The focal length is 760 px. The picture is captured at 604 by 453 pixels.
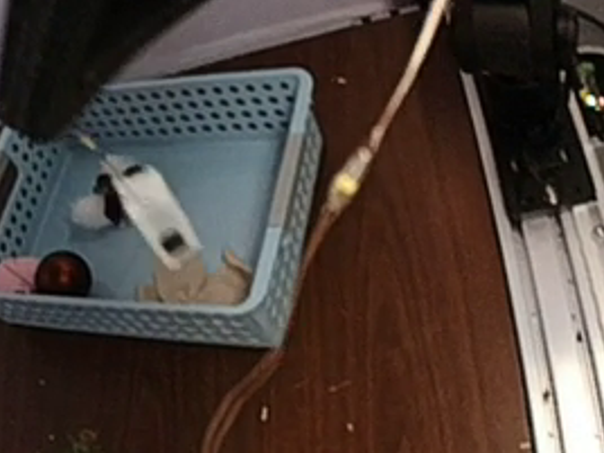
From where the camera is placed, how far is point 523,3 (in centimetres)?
46.8

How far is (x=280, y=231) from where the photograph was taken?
508 mm

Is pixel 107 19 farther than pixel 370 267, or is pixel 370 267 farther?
pixel 370 267

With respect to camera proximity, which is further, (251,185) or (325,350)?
(251,185)

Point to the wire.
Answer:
(352, 170)

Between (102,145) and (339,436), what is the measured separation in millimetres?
374

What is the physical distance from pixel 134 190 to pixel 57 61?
50.0 cm

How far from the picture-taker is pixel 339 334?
1.804 feet

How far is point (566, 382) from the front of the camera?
18.90 inches

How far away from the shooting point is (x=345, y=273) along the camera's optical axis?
575 mm

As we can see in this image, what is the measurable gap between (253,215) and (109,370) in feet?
0.568

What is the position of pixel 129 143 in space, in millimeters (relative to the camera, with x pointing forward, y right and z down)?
(703, -163, -79)

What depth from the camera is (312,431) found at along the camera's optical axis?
517 millimetres

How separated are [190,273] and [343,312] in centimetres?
13.0

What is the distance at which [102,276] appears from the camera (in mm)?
635

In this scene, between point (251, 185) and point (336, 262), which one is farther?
point (251, 185)

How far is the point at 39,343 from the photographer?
62.4 centimetres

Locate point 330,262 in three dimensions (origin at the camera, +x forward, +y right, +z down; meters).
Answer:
(0.583, 0.022, 0.028)
